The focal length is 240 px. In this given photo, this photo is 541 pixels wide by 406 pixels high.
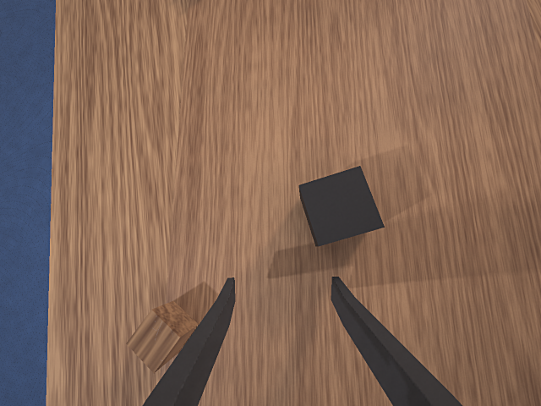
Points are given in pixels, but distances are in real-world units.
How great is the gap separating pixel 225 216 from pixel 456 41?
0.787 feet

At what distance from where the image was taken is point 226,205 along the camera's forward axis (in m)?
0.20

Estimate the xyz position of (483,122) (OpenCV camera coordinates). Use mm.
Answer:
(163, -62, 180)

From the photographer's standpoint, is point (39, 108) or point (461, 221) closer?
point (461, 221)

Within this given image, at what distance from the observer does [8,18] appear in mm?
1677

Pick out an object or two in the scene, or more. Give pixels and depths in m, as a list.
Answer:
- cube (339, 206): 0.145 m
- block (161, 335): 0.158 m

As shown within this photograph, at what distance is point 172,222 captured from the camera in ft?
0.66

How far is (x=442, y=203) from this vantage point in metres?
0.17

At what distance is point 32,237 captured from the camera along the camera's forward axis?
1311 mm

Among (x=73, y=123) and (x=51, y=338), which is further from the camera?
(x=73, y=123)

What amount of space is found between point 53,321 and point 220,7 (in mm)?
330

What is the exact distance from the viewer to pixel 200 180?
206mm

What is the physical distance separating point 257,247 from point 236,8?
0.23 m

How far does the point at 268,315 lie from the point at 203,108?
18.7 centimetres

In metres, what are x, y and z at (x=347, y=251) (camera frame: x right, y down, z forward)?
(0.058, 0.037, 0.177)

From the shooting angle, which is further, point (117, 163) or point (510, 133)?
point (117, 163)

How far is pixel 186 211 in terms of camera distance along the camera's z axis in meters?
0.20

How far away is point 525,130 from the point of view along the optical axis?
6.89 inches
